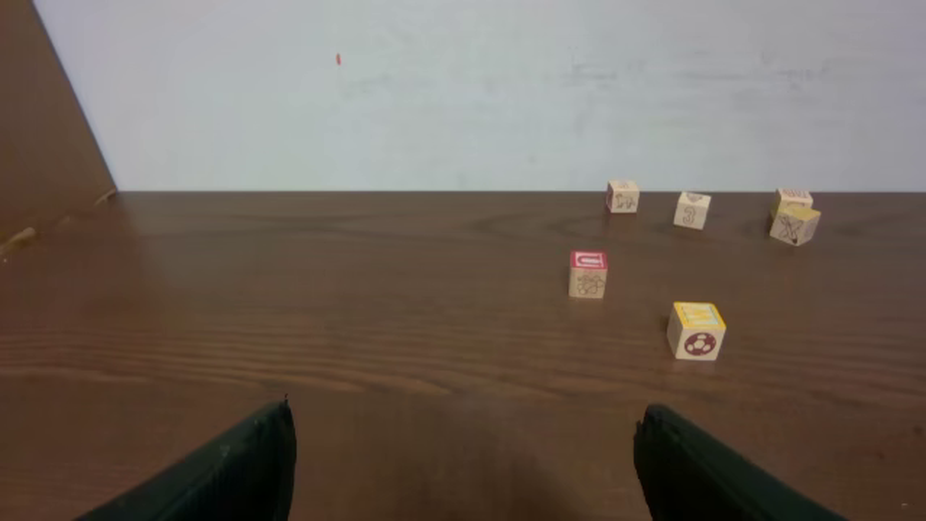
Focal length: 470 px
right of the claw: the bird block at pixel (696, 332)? Yep.
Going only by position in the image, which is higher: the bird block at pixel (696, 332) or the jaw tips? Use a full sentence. The bird block at pixel (696, 332) is higher in the image.
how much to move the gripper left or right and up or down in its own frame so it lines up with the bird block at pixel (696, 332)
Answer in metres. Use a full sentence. Aligning the claw with the bird block at pixel (696, 332) in the end effector's frame takes 0.159 metres to the right and 0.114 metres down.
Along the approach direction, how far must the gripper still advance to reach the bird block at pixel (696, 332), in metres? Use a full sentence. The gripper's remaining advance to be level with the bird block at pixel (696, 332) is 0.199 metres.
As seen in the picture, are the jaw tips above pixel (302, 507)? Yep.
